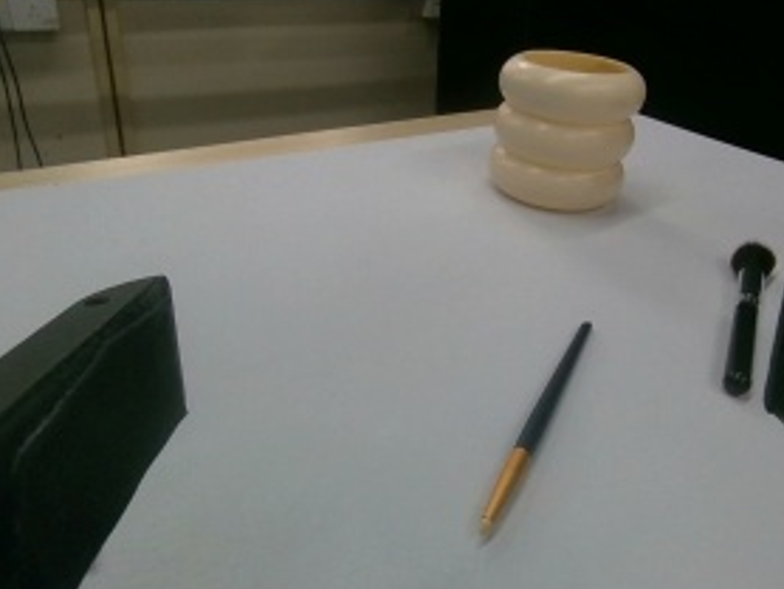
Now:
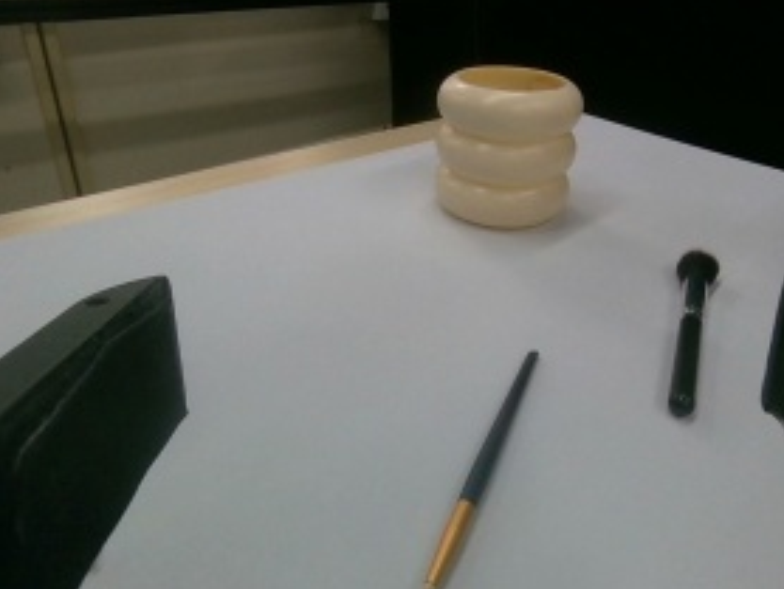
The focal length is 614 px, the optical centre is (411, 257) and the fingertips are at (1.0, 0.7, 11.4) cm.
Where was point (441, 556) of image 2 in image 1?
[497, 495]
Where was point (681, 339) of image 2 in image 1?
[736, 324]
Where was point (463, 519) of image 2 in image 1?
[520, 464]
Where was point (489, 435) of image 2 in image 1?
[543, 395]
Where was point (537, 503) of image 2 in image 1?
[590, 460]
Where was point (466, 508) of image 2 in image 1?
[522, 455]
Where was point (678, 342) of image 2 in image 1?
[733, 326]
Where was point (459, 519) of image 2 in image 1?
[515, 463]
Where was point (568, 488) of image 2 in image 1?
[621, 451]
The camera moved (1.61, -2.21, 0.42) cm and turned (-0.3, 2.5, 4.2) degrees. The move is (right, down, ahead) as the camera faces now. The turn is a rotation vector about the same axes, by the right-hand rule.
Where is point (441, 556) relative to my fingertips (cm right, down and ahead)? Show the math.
Match in image 1: (497, 495)
Lens distortion: small
Without the rotation = (497, 495) rotated by (0.3, -2.5, -4.2) degrees = (487, 484)
Parallax in y = 484 - 556 = -72 px
Pixels from centre = 484 - 257 = 227 px
Depth = (focal length * move down - pixels from centre * move ahead) / parallax = (614 * (-2.21) - 227 * 0.42) / (-72) = (-1356.94 - 95.34) / (-72) = -1452.28 / (-72) = 20.2 cm
Right of the camera = (x - centre x) * depth / focal length = (441 - 411) * 20.2 / 614 = 1.0 cm
Down from the camera = (y - centre y) * depth / focal length = (556 - 257) * 20.2 / 614 = 9.8 cm
From the fingertips = (right, down, depth) - fingertips = (1.0, 9.8, 20.2) - (1.0, 0.7, 11.4) = (0.0, 9.1, 8.8) cm
Is that point where the fingertips would close? no
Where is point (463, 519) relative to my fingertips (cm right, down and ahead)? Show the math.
Match in image 1: (520, 464)
Lens distortion: small
Without the rotation = (520, 464) rotated by (0.3, -2.5, -4.2) degrees = (507, 451)
Parallax in y = 451 - 519 = -68 px
Pixels from centre = 451 - 257 = 194 px
Depth = (focal length * move down - pixels from centre * move ahead) / parallax = (614 * (-2.21) - 194 * 0.42) / (-68) = (-1356.94 - 81.48) / (-68) = -1438.42 / (-68) = 21.2 cm
Right of the camera = (x - centre x) * depth / focal length = (463 - 411) * 21.2 / 614 = 1.8 cm
Down from the camera = (y - centre y) * depth / focal length = (519 - 257) * 21.2 / 614 = 9.0 cm
From the fingertips = (right, down, depth) - fingertips = (1.8, 9.0, 21.2) - (1.0, 0.7, 11.4) = (0.8, 8.3, 9.8) cm
Is that point where the fingertips would close? no
